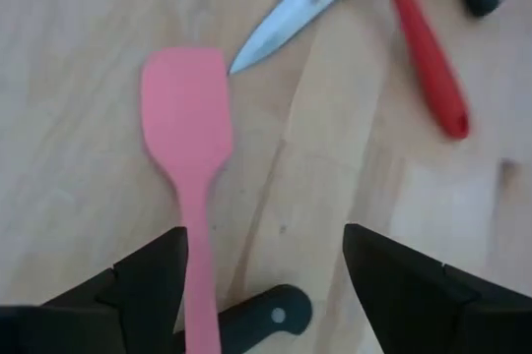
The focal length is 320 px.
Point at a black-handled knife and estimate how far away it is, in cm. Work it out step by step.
Position in the image: (260, 314)
Endpoints: (221, 332), (309, 302)
Size in the image = sqrt((309 - 221)^2 + (332 - 302)^2) = 93 px
Real size: about 3.9 cm
Distance from the camera = focal length * real size / size in the image = 320 * 3.9 / 93 = 13.4 cm
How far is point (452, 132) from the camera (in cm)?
18.4
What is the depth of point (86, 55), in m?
0.137
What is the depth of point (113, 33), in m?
0.142
